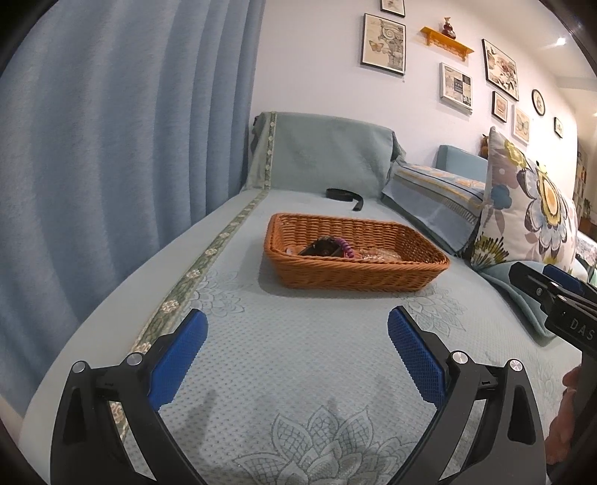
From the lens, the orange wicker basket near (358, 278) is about 318mm away.
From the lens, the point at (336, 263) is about 283mm away.
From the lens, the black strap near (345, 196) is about 1091mm away.
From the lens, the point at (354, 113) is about 1222mm away.
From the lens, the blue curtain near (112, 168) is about 334mm away.
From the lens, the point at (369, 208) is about 932mm away.
